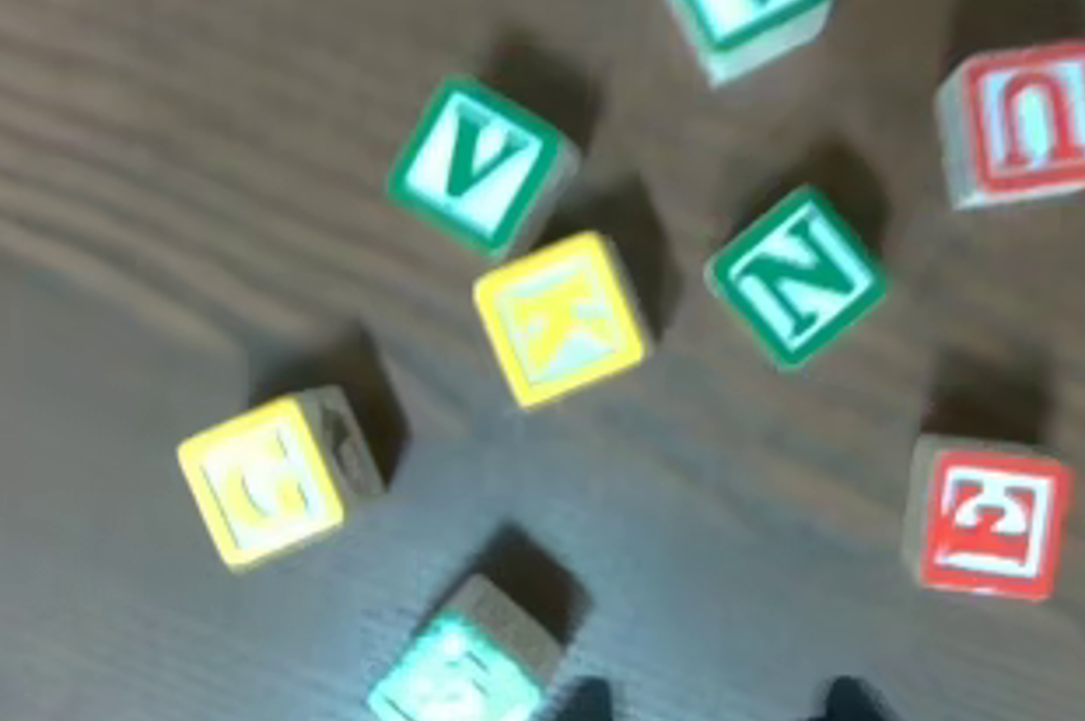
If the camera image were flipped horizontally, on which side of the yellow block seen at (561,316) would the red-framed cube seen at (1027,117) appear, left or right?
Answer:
Left
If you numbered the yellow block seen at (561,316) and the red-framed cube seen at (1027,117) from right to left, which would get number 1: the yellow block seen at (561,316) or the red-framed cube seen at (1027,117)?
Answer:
The red-framed cube
